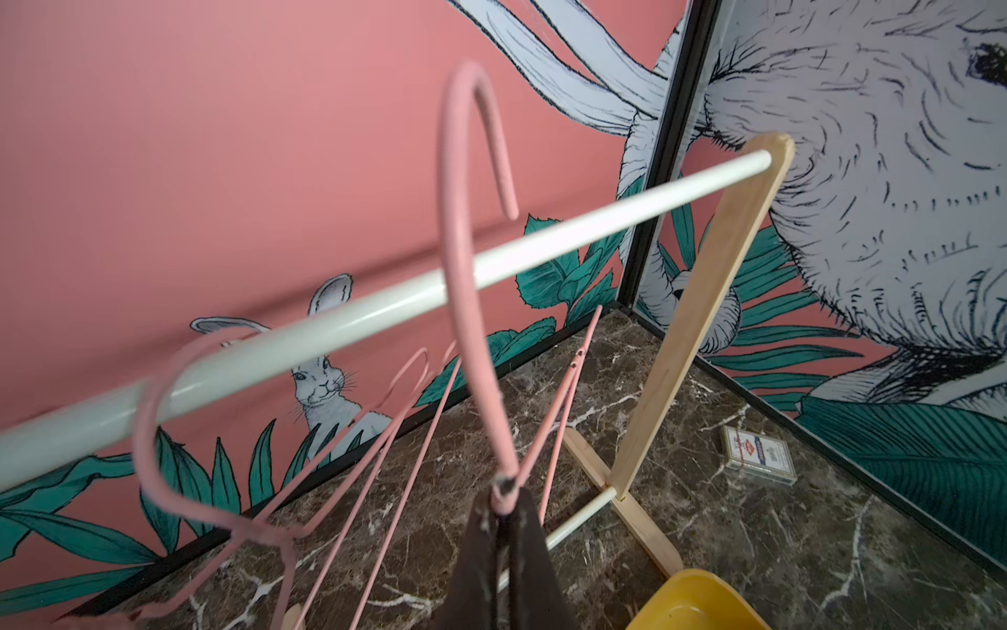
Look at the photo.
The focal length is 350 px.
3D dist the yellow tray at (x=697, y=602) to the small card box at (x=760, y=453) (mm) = 241
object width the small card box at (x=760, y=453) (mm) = 62
